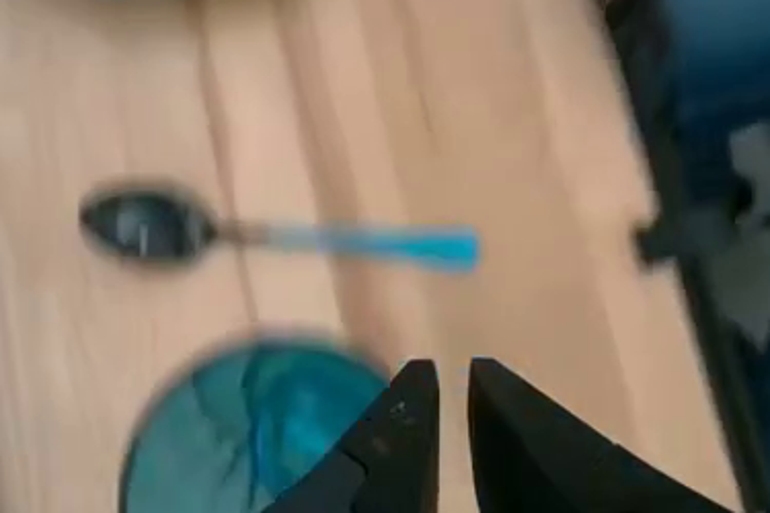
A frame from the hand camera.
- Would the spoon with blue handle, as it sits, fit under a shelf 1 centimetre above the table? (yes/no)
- no
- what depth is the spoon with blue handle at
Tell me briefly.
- Maybe 34 centimetres.
